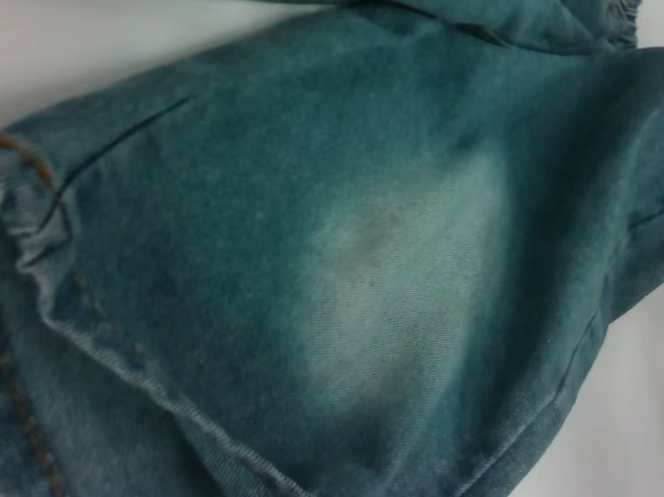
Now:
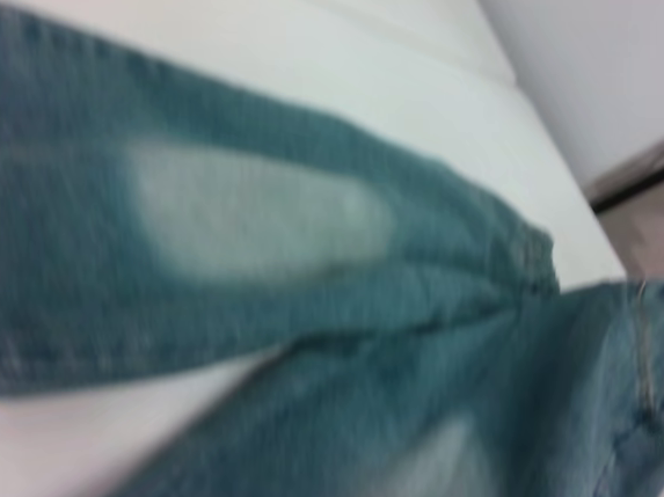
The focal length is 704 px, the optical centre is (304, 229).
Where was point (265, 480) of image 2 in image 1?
[279, 143]
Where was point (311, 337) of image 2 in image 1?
out of view
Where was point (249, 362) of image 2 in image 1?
[282, 8]
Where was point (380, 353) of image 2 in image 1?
[433, 50]
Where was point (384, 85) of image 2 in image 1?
out of view
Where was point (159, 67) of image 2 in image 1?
out of view
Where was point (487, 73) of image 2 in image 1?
out of view
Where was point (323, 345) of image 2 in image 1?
[374, 14]
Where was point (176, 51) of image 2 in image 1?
out of view
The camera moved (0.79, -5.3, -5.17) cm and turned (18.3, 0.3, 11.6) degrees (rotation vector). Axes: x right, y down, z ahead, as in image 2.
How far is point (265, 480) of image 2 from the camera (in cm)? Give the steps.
Match in image 1: (279, 143)
Lens distortion: small
With the camera's turn undone = (279, 143) rotated by (-18.3, -0.3, -11.6) degrees = (281, 376)
Parallax in y = 376 - 480 = -104 px
Pixels from centre = 376 - 229 = 147 px
Depth = (focal length × move down - pixels from centre × move ahead) / parallax = (704 × (-5.3) - 147 × (-5.17)) / (-104) = (-3731.2 - (-759.99)) / (-104) = -2971.21 / (-104) = 28.6 cm
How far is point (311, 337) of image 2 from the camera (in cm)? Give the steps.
Match in image 1: out of view, so can't triangulate
Estimated depth ≈ 33.5 cm
